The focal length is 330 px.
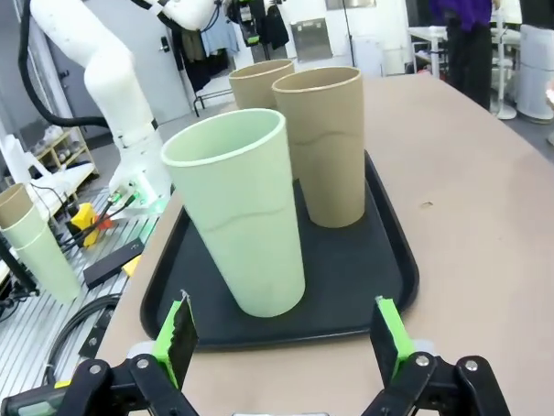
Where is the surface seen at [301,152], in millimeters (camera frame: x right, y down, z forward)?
(23, -52, 311)

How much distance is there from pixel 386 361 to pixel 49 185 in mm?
1179

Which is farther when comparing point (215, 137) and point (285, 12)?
point (285, 12)

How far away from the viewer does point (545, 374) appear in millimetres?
165

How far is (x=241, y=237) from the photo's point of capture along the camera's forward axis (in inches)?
8.67

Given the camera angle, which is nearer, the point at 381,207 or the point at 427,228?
the point at 427,228

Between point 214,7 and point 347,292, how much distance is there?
2.498 ft

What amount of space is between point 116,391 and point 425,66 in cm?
342.8

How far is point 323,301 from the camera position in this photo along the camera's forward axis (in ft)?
0.921

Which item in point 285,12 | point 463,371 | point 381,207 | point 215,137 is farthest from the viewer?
point 285,12

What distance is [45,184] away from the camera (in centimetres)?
96.6

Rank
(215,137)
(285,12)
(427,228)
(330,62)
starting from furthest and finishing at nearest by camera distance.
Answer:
1. (330,62)
2. (285,12)
3. (427,228)
4. (215,137)

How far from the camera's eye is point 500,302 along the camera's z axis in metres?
0.230

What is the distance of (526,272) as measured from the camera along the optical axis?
245 millimetres

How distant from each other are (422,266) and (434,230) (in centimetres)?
5.5

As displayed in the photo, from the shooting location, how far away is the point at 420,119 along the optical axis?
1.839 feet

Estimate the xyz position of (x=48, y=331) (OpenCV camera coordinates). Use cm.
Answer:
(-44.3, 23.6, 50.5)

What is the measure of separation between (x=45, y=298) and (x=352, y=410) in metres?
0.686

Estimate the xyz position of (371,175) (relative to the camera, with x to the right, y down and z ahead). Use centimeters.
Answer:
(12.1, -4.2, 41.4)

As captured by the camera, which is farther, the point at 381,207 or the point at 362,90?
the point at 381,207

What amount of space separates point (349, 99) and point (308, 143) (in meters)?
0.055

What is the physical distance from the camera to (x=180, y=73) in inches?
146.86

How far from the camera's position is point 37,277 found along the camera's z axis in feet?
1.678
